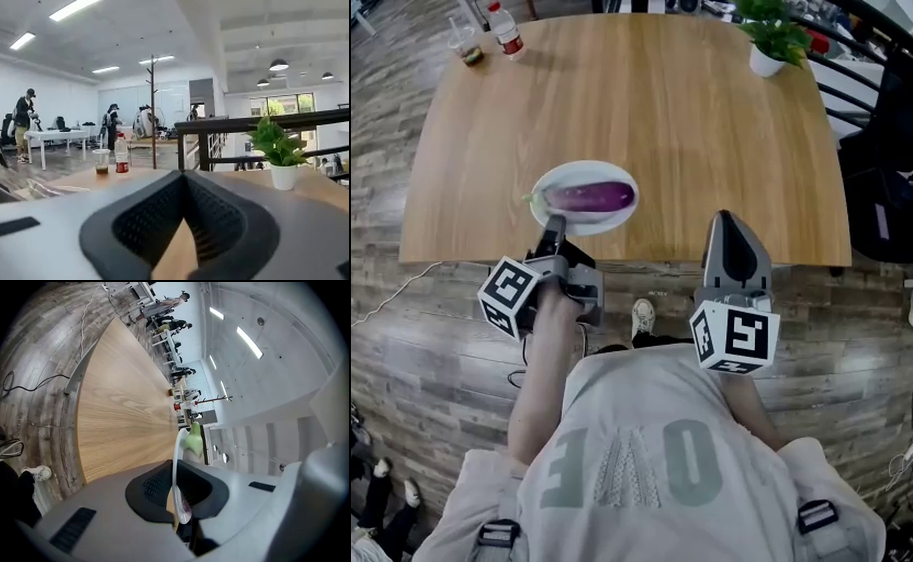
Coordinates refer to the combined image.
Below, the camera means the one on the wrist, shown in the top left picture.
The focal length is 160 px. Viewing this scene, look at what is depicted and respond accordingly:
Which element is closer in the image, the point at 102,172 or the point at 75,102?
the point at 102,172

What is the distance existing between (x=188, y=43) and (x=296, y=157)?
521.0cm

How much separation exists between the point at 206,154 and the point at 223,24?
13.078 feet

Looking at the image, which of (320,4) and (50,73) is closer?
(320,4)

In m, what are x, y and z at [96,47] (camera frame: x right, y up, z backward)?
(-2.673, 2.930, -4.565)

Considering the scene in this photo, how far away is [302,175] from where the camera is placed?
0.594 m

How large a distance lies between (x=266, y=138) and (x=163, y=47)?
212.84 inches

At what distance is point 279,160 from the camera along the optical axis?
0.520 metres

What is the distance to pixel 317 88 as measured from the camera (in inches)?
171.08

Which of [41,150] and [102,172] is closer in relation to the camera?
[102,172]

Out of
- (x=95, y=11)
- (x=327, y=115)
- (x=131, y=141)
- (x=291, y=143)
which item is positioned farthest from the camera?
(x=95, y=11)

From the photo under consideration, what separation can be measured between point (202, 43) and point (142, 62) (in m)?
3.640

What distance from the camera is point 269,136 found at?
0.545 meters

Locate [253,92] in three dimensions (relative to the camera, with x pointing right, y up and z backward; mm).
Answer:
(2719, 1523, -5083)

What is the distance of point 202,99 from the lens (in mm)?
5167

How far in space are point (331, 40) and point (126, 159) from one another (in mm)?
6449

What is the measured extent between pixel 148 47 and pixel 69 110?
12.218ft

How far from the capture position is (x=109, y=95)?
233.43 inches

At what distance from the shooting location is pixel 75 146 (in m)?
5.069

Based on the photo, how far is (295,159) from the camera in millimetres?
492

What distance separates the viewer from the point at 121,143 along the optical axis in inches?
30.88

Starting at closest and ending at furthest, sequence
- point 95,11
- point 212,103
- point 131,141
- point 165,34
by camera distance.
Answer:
1. point 131,141
2. point 95,11
3. point 165,34
4. point 212,103

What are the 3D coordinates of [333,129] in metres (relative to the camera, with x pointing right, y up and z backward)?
(4.813, -0.013, -3.849)
